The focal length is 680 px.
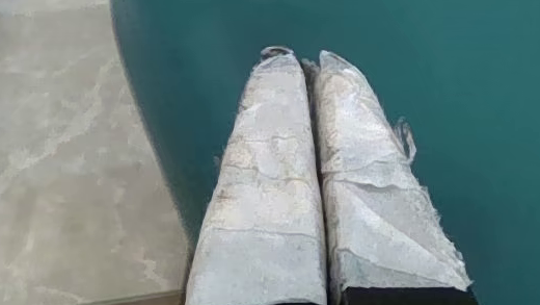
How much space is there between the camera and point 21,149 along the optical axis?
3.031 feet

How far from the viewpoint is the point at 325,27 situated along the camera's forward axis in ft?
0.802

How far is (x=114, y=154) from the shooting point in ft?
3.059

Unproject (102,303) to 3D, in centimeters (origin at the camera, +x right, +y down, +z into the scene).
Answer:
(-19.8, 17.7, 80.2)

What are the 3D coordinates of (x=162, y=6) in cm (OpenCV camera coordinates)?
(-4.1, -5.5, 25.3)

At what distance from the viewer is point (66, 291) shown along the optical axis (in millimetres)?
807

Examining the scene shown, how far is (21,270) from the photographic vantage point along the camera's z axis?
2.682ft

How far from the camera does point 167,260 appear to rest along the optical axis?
0.843 m

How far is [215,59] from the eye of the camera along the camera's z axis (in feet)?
0.754

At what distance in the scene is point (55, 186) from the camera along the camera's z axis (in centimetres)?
89.4

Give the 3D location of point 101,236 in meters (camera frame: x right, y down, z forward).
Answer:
(-0.213, 0.105, 0.855)

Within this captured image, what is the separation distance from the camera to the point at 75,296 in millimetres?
804
